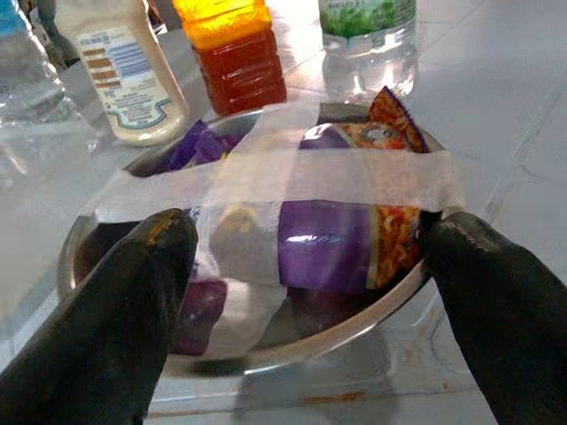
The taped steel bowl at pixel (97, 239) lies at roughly 5.2 inches from the camera.
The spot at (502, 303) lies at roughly 2.6 inches from the camera.
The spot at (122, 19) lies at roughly 8.6 inches from the camera.
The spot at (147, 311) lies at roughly 2.6 inches from the camera.
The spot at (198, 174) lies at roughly 5.4 inches from the camera.
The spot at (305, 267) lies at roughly 4.5 inches from the camera.
